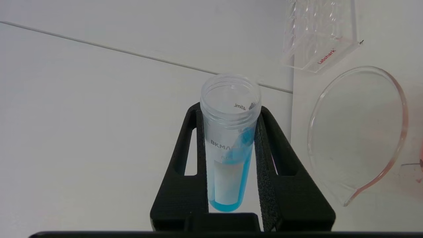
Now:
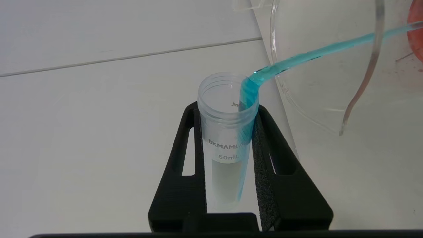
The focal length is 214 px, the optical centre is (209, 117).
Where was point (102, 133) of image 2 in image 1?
[127, 119]
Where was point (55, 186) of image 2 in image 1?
[68, 149]
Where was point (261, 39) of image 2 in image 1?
[291, 93]
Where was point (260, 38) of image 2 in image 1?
[291, 92]
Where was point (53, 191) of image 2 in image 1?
[65, 152]
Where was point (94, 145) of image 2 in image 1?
[115, 127]
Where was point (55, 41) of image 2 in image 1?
[119, 26]
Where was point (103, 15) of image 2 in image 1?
[167, 20]
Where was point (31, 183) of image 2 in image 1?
[49, 138]
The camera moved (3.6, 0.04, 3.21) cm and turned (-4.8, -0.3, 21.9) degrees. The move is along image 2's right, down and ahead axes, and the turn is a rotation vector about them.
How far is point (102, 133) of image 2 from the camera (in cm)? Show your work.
In image 1: (127, 119)
Lens distortion: small
Without the rotation = (127, 119) rotated by (4.8, 0.3, -21.9) degrees = (132, 132)
Shift in x = 132 - 102 = 30 px
Pixels from centre = 132 - 209 = -77 px
Depth = (focal length × move right - pixels from centre × move ahead) / shift = (214 × 3.6 - (-77) × 3.21) / 30 = (770.4 - (-247.17)) / 30 = 1017.57 / 30 = 33.9 cm
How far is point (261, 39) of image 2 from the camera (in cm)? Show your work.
In image 1: (291, 93)
Lens distortion: small
Without the rotation = (291, 93) rotated by (4.8, 0.3, -21.9) degrees = (275, 45)
Shift in x = 275 - 261 = 14 px
Pixels from centre = 275 - 209 = 66 px
Depth = (focal length × move right - pixels from centre × move ahead) / shift = (214 × 3.6 - 66 × 3.21) / 14 = (770.4 - 211.86) / 14 = 558.54 / 14 = 39.9 cm
